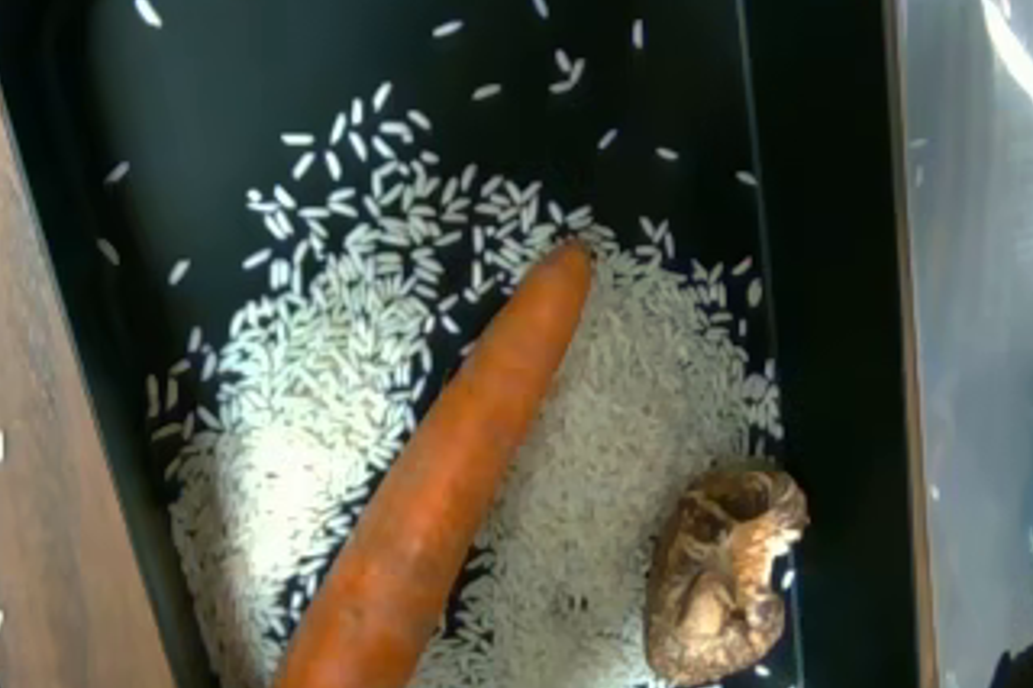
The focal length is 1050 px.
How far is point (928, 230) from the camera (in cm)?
31.0
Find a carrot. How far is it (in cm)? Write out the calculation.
Location: (376, 615)
Opposite edges: (384, 477), (476, 525)
Size in pixels = √((476 - 384)² + (525 - 477)²) = 104 px
True size ≈ 2.4 cm
Depth = focal length · true size / size in pixels = 1050 · 2.4 / 104 = 24.2 cm
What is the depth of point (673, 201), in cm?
27.0
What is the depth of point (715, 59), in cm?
26.7
